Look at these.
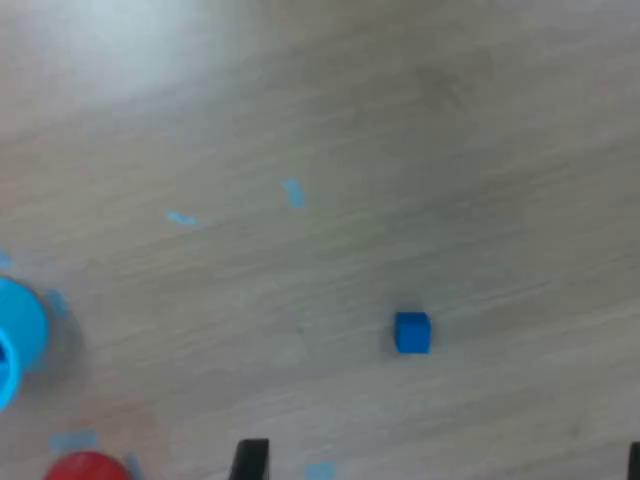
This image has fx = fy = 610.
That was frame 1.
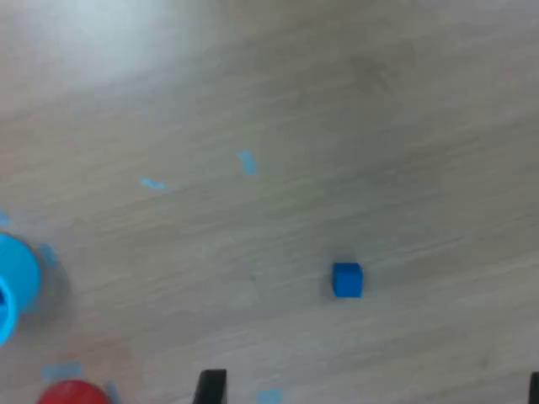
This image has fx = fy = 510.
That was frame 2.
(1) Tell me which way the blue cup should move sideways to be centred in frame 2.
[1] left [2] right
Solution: [2] right
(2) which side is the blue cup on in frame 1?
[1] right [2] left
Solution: [2] left
